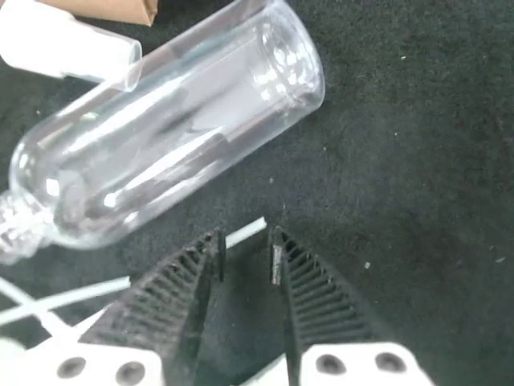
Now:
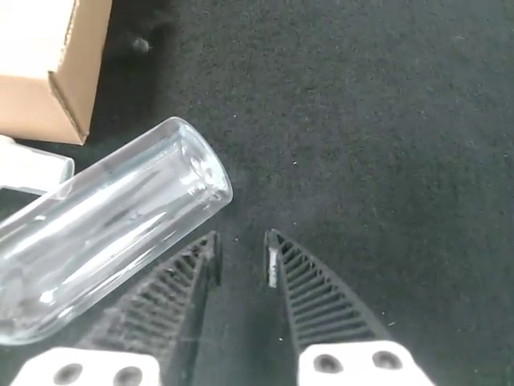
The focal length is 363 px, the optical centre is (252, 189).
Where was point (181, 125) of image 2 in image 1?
[269, 2]
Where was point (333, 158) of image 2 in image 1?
[455, 53]
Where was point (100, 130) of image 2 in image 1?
[171, 6]
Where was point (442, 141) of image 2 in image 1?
out of view
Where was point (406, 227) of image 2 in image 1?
out of view
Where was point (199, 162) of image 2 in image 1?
[285, 54]
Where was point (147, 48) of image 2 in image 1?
out of view
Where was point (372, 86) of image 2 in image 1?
out of view
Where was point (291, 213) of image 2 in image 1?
[394, 121]
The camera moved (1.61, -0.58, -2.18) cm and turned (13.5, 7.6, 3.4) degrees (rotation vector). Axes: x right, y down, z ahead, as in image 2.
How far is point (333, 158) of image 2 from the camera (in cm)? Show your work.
Match in image 1: (455, 53)
Lens distortion: small
Corrected for the turn = (455, 53) rotated by (-13.5, -7.6, -3.4) degrees = (381, 140)
Shift in x = 381 − 333 = 48 px
Pixels from centre = 381 − 252 = 129 px
Depth = (focal length × move right − pixels from centre × move ahead) ÷ shift = (363 × 1.61 − 129 × (-2.18)) ÷ 48 = (584.43 − (-281.22)) ÷ 48 = 865.65 ÷ 48 = 18.0 cm
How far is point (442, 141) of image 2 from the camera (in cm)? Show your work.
Match in image 1: out of view, so can't triangulate
Depth by eye ≈ 19.5 cm
